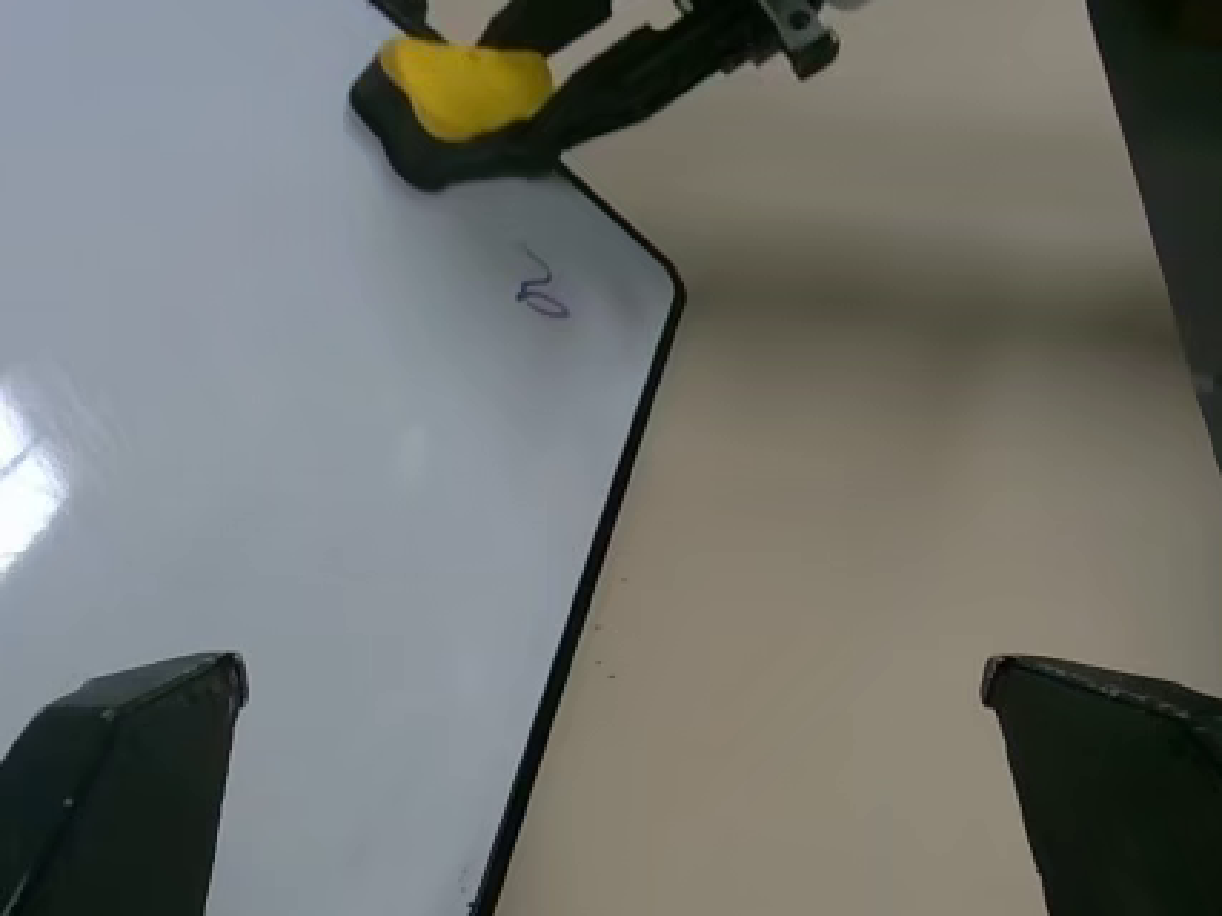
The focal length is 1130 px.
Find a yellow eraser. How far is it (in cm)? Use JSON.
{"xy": [465, 90], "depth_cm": 31.6}
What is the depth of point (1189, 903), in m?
0.073
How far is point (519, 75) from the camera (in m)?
0.324
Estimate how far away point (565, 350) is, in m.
0.338
